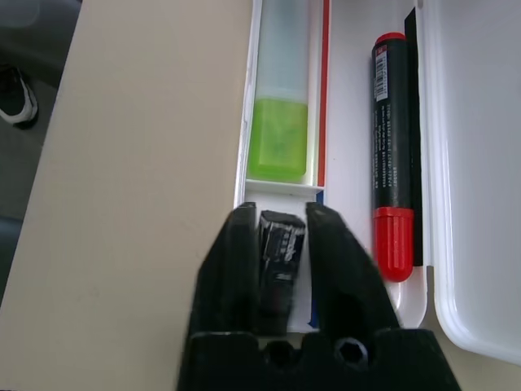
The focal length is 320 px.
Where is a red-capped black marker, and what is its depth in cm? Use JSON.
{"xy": [393, 216], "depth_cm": 14.4}
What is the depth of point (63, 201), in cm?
14.5
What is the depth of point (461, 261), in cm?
13.2
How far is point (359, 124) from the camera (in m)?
0.163
